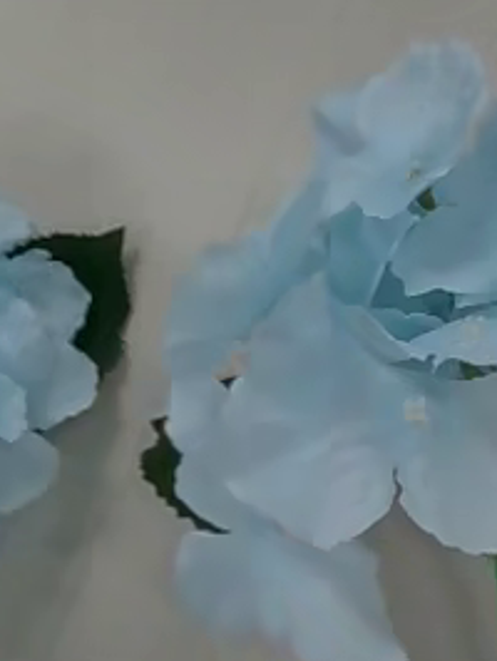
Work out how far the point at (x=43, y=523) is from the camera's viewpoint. 35.3 centimetres from the camera.
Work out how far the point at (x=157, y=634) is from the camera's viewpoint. 31.7 centimetres from the camera.
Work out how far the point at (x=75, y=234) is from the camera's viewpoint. 37.3 centimetres from the camera.
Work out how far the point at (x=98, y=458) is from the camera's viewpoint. 34.6 centimetres from the camera.
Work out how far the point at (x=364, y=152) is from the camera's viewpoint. 21.4 centimetres from the camera.
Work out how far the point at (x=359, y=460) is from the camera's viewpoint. 17.8 centimetres from the camera.
